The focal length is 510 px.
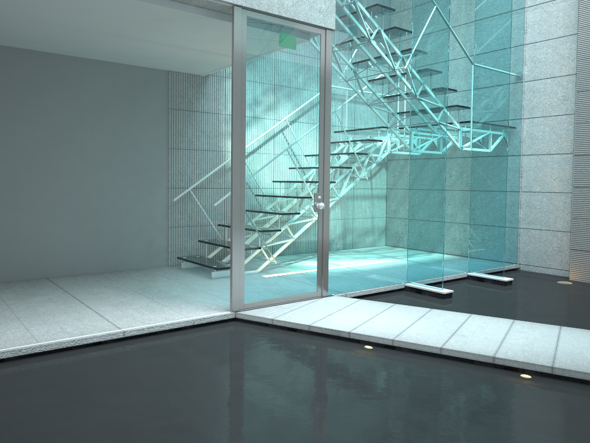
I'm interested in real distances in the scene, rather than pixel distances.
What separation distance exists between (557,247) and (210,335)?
399 centimetres

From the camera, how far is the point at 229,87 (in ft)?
18.5

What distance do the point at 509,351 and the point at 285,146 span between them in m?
1.96

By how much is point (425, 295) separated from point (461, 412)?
7.40 ft

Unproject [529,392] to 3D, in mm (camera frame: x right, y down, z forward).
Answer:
(1068, 859, 2328)

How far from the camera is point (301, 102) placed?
12.3 feet

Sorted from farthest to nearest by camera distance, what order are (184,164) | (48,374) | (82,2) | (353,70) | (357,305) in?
(184,164) > (353,70) > (357,305) > (82,2) > (48,374)

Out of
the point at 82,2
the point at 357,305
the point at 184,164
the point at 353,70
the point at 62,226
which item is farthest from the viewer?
the point at 184,164

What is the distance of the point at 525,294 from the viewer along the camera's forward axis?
442 centimetres

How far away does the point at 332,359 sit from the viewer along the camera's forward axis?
274 centimetres

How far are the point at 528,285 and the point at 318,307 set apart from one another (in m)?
2.36

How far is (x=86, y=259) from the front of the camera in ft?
15.7

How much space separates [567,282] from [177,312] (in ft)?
12.3

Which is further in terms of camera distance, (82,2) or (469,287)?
(469,287)

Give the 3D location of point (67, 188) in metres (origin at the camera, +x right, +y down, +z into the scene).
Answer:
(-2.08, -0.14, 4.65)

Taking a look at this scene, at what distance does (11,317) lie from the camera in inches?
128

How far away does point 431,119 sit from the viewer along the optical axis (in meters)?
4.32

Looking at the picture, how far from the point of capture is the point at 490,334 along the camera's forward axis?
3010 mm

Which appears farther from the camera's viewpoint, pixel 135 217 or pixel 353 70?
pixel 135 217

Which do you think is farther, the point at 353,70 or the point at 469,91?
the point at 469,91

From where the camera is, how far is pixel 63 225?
183 inches

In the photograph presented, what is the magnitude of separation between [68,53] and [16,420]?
349 cm

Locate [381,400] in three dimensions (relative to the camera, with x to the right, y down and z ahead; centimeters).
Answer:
(38, 86, 222)
